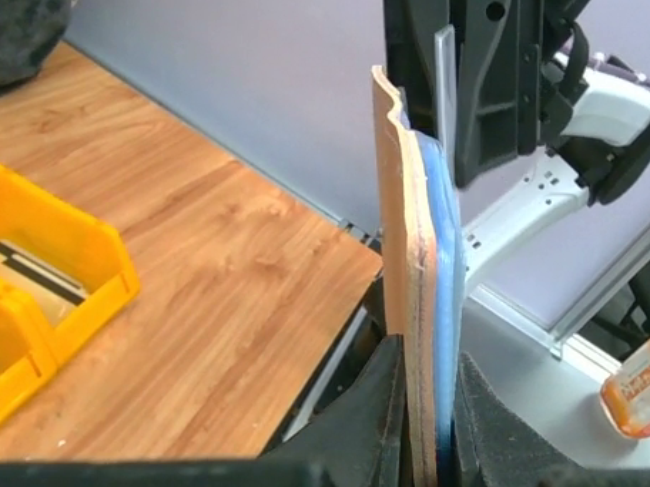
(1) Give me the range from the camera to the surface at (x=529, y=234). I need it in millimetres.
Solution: Roughly 609 mm.
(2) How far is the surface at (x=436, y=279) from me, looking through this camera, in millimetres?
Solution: 95 mm.
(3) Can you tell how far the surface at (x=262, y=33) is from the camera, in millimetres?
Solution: The surface at (x=262, y=33) sits about 908 mm away.
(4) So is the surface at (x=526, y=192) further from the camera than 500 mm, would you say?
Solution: Yes
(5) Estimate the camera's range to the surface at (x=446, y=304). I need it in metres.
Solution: Approximately 0.095 m.
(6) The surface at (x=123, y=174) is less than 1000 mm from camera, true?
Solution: Yes
